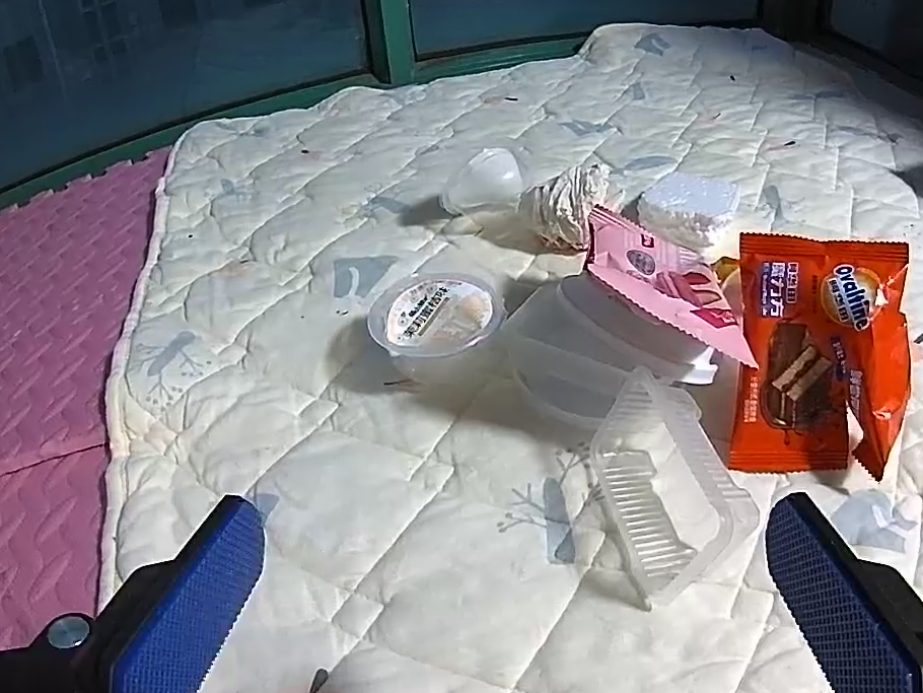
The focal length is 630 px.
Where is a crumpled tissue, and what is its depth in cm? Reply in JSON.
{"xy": [568, 204], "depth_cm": 38.6}
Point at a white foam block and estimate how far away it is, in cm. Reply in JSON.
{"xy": [690, 209], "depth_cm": 39.9}
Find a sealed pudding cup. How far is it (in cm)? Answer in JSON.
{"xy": [436, 321], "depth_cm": 32.5}
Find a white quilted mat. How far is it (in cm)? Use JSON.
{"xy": [411, 600], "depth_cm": 23.6}
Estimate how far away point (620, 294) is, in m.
0.236
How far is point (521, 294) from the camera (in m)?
0.385
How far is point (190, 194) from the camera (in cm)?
50.1
